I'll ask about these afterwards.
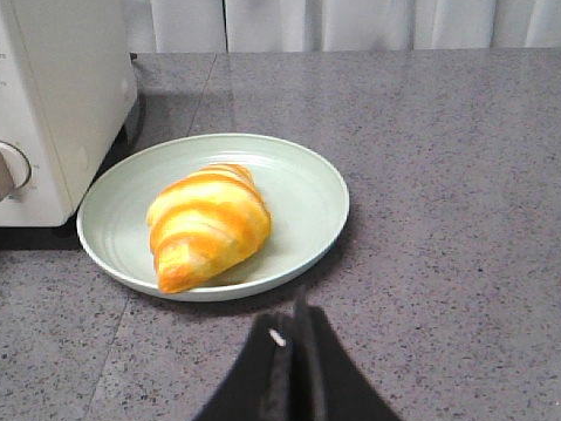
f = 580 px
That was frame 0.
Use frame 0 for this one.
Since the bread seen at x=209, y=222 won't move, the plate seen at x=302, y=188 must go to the left in the image to meet it.
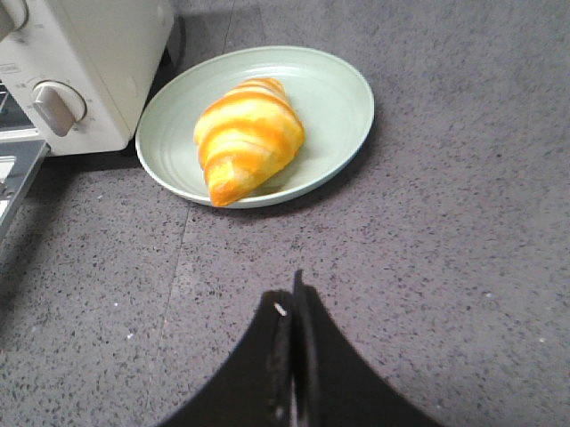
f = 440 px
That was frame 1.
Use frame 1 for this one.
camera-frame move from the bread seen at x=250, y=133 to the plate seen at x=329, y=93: 64 mm to the right, 49 mm up and 89 mm forward
